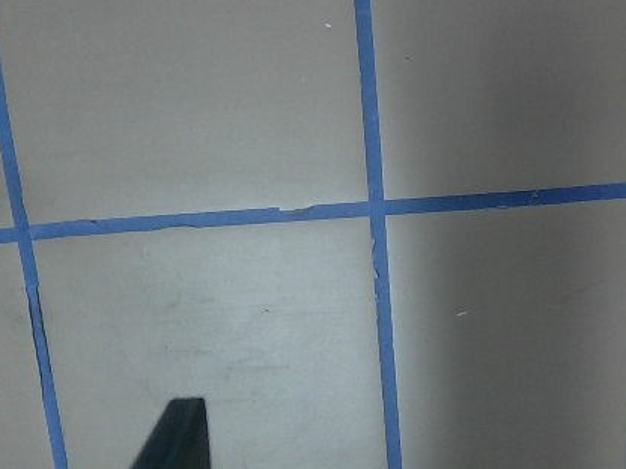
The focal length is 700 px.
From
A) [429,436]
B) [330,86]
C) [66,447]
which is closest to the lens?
[330,86]

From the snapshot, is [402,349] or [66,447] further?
[66,447]

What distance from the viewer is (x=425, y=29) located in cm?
42.5

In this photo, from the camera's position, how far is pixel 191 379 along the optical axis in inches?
19.34

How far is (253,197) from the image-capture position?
461mm

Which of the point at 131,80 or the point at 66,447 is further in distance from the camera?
the point at 66,447

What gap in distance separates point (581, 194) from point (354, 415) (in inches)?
8.27

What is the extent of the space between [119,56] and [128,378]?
21.6cm

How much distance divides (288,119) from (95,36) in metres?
0.13

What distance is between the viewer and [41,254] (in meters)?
0.49

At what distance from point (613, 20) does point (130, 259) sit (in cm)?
34.1

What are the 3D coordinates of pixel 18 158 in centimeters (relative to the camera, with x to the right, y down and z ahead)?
(-19.3, -5.0, 47.9)

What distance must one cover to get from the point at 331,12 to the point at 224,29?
0.221 ft

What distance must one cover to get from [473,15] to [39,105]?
281 millimetres

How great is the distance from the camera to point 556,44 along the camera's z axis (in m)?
0.42

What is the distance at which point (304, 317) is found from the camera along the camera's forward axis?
47.1 centimetres

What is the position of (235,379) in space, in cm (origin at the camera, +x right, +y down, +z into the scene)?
(-5.3, 9.9, 48.7)

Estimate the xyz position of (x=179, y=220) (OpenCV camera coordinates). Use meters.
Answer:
(-0.087, -0.009, 0.471)

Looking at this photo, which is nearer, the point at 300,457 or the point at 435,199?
the point at 435,199

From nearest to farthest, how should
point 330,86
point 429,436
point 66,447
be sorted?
1. point 330,86
2. point 429,436
3. point 66,447

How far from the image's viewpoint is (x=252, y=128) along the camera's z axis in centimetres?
45.2

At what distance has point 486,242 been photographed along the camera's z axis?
1.456 ft

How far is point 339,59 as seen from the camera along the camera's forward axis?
1.430ft
